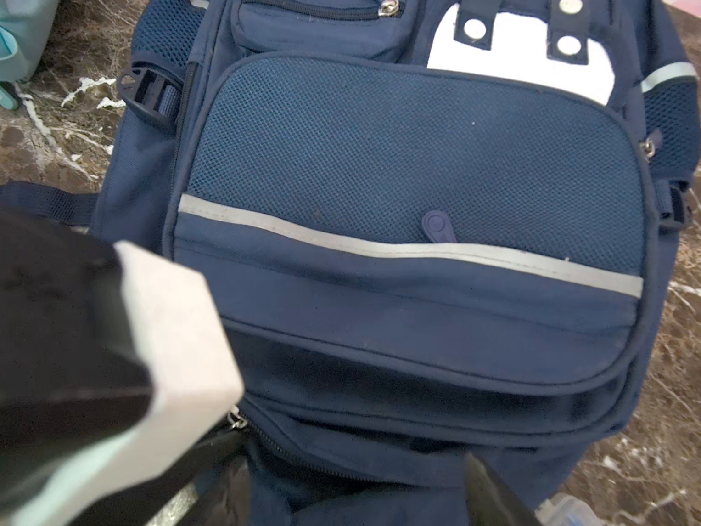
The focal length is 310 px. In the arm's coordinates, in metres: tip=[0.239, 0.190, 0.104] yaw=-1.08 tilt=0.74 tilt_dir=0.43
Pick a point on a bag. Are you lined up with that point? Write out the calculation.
Bag: pixel (415, 173)
Going straight down, the gripper lands at: (347, 430)
Gap right in the image ~ 0.035 m
Gap up in the image ~ 0.115 m
Image right, in the arm's axes = (cos(yaw), sin(yaw)) = (cos(-1.08), sin(-1.08)) = (0.471, -0.882)
Image up, in the arm's axes = (-sin(yaw), cos(yaw)) = (0.882, 0.471)
Move = gap right * image right + gap up * image up = 0.035 * (0.471, -0.882) + 0.115 * (0.882, 0.471) = (0.118, 0.023) m
Target = tip + move = (0.239, 0.190) + (0.118, 0.023) = (0.357, 0.213) m
Distance to move = sqrt(0.118**2 + 0.023**2) = 0.120 m
Lined up (within 0.02 m)? 0.120 >= 0.02, so no
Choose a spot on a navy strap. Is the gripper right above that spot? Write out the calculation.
Navy strap: pixel (38, 200)
Going straight down, the gripper lands at: (347, 430)
Gap right in the image ~ -0.211 m
Gap up in the image ~ 0.130 m
Image right, in the arm's axes = (cos(yaw), sin(yaw)) = (cos(-1.08), sin(-1.08)) = (0.471, -0.882)
Image up, in the arm's axes = (-sin(yaw), cos(yaw)) = (0.882, 0.471)
Move = gap right * image right + gap up * image up = -0.211 * (0.471, -0.882) + 0.130 * (0.882, 0.471) = (0.015, 0.247) m
Target = tip + move = (0.239, 0.190) + (0.015, 0.247) = (0.254, 0.437) m
Distance to move = sqrt(0.015**2 + 0.247**2) = 0.247 m
Lined up (within 0.02 m)? 0.247 >= 0.02, so no
